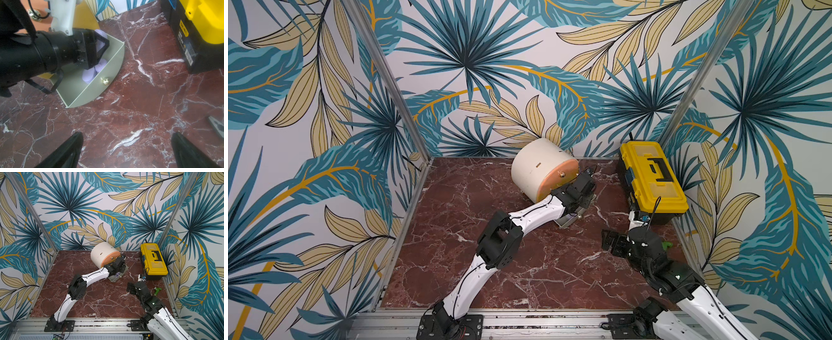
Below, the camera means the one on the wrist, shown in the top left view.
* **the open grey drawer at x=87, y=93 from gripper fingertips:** 18.8 centimetres
